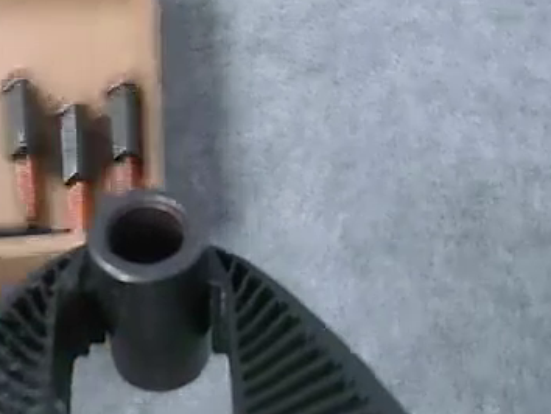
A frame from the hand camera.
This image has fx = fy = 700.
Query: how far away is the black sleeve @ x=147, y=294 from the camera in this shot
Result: 114 millimetres
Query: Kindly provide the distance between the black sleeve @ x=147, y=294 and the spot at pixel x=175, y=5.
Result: 278 millimetres
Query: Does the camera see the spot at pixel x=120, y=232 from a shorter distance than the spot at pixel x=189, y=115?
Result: yes
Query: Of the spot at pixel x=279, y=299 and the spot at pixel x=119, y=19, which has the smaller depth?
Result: the spot at pixel x=279, y=299
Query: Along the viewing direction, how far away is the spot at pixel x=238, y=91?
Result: 348 millimetres
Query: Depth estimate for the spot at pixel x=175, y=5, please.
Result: 362 millimetres
